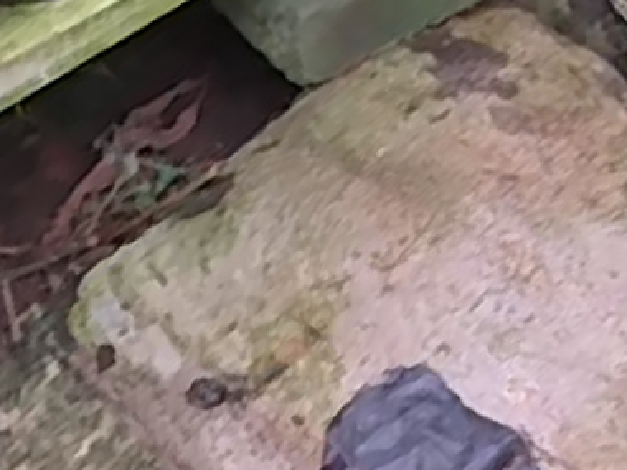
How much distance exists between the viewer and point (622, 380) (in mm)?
714

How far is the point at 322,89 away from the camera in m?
0.882

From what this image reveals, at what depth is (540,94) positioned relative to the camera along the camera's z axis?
0.872m

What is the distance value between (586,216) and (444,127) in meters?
0.124

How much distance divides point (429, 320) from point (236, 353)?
0.124 m

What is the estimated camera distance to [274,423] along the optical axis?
69.8 centimetres

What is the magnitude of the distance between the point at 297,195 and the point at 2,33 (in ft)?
0.760

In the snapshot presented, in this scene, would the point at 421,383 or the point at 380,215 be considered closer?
the point at 421,383

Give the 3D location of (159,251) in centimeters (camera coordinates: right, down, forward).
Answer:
(-10.4, 1.1, 78.3)

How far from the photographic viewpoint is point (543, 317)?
74.1 centimetres

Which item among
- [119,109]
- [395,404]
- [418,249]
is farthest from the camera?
[119,109]

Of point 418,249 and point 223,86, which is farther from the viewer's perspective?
point 223,86

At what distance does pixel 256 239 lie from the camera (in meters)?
0.786

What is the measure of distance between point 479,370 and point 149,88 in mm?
440

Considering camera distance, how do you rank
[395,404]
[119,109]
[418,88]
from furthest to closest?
1. [119,109]
2. [418,88]
3. [395,404]

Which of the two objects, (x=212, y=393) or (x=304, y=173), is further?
(x=304, y=173)

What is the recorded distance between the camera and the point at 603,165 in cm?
82.8

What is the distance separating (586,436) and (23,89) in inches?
15.49

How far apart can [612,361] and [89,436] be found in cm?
32.5

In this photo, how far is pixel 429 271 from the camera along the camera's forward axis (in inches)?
29.94

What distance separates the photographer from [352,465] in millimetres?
675

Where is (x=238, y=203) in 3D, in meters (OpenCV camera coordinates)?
(-0.052, -0.022, 0.809)

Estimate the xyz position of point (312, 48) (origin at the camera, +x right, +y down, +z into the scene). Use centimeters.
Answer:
(0.0, -13.4, 83.4)
